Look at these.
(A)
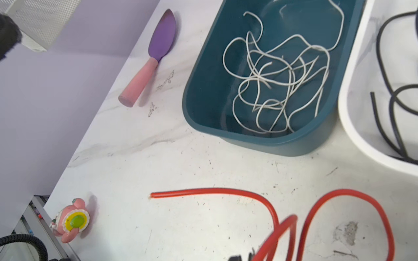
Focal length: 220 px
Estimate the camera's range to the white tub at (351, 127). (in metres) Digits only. 0.14
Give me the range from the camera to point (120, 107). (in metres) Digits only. 0.47
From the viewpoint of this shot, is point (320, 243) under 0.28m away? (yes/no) yes
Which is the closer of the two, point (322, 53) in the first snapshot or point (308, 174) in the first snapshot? point (308, 174) in the first snapshot
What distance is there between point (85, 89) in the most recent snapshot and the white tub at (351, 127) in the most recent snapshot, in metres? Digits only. 0.55
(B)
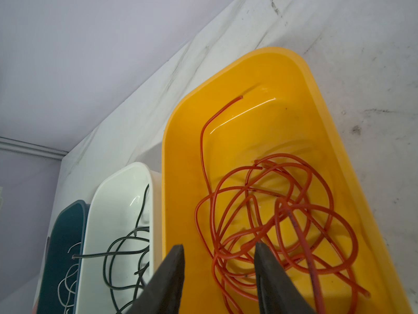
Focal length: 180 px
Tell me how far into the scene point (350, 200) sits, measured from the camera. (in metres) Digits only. 0.10
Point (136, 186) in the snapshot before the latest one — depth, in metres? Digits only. 0.35
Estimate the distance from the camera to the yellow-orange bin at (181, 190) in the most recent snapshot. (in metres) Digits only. 0.20
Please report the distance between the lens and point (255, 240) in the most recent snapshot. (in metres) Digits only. 0.17
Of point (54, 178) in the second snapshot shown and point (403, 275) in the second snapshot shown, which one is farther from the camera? point (54, 178) in the second snapshot shown
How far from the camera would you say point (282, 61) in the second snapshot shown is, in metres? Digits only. 0.14
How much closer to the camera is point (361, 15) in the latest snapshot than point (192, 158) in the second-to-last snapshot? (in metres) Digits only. 0.14
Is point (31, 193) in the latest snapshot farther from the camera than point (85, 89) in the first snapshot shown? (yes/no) yes
